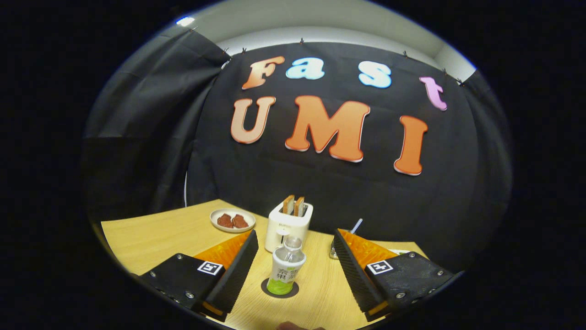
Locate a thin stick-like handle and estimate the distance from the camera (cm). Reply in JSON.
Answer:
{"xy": [356, 225], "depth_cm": 44.4}

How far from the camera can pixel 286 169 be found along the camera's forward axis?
25.83 inches

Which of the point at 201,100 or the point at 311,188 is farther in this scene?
the point at 201,100

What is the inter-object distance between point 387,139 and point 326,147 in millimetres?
266

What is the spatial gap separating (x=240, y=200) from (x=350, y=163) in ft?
1.96

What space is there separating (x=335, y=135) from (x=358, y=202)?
12.85 inches

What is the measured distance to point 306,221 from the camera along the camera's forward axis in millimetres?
396

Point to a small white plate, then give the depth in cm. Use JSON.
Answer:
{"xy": [232, 220], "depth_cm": 52.5}

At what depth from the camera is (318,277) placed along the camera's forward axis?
29.3 centimetres

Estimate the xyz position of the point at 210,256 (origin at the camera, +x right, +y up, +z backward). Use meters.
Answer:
(-0.065, -0.074, -0.081)

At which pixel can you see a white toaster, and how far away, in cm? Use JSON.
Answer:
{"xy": [288, 224], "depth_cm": 37.6}

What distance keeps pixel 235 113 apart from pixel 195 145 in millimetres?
405

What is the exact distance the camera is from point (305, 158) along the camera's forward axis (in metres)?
0.63

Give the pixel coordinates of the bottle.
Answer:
(286,266)

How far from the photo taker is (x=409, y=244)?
46.9 centimetres

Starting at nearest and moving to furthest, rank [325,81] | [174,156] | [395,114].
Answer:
1. [395,114]
2. [325,81]
3. [174,156]

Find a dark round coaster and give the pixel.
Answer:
(294, 290)

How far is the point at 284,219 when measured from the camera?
1.264ft

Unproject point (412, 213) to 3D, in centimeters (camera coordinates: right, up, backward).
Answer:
(50.7, -21.6, -49.0)

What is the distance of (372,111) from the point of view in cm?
53.3

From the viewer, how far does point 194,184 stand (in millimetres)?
855

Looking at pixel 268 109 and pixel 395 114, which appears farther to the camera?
pixel 268 109

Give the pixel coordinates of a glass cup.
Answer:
(333, 252)
